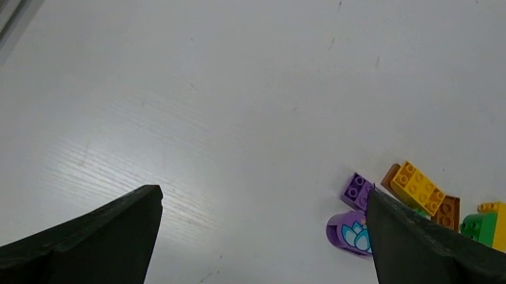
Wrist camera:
Compared with the green lego at (476, 227), which side edge of the frame is the purple brick at (355, 196) closer to, left or right?
Left
Camera's-eye view: which sideways move, right or left, would risk hitting the green lego at (476, 227)?
Right
